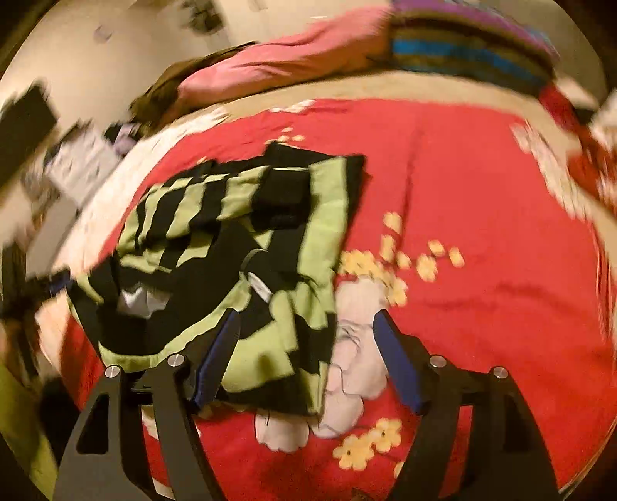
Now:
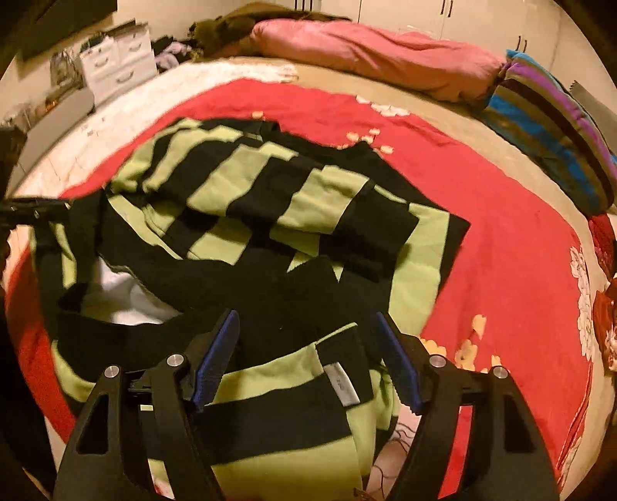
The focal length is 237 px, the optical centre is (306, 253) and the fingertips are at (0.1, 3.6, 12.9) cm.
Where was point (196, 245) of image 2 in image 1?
[180, 258]
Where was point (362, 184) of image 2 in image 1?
[262, 170]
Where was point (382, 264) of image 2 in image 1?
[296, 215]
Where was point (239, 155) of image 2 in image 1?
[188, 192]
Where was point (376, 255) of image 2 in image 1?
[290, 210]
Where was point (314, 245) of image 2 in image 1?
[248, 223]
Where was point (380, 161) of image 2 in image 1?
[287, 149]
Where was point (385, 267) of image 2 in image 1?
[299, 216]
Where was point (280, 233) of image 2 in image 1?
[226, 226]
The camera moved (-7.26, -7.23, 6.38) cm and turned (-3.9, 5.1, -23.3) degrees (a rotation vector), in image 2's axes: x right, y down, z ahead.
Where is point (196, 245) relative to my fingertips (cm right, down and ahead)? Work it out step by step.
Match in image 1: (180, 258)
Lens distortion: too large to triangulate
Depth by eye: about 19.1 cm
Right of the camera: about -9.6 cm
Down from the camera: about -0.7 cm
Offset = (right, down, depth) - fingertips = (-9.6, -0.7, 19.1) - (0.1, 3.6, 12.9) = (-9.7, -4.3, 6.2) cm
If I closed now, would that point be between the fingertips? no
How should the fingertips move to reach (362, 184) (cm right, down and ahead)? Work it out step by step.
Match in image 1: (262, 170)
Lens distortion: small
Corrected for the turn = (262, 170) rotated by (3.9, -5.1, 23.3) degrees = (280, 135)
Disparity in x = 280 - 362 = -82 px
Pixels from centre = 280 - 306 = -26 px
Depth = (focal length * move right - pixels from centre * move ahead) / disparity = (237 * (-7.26) - (-26) * 6.38) / (-82) = (-1720.62 - (-165.88)) / (-82) = -1554.74 / (-82) = 19.0 cm
Right of the camera: about 4.7 cm
Down from the camera: about -5.9 cm
Offset = (right, down, depth) - fingertips = (4.7, -5.9, 19.0) - (0.1, 3.6, 12.9) = (4.6, -9.5, 6.1) cm
If I closed now, would that point be between the fingertips? no
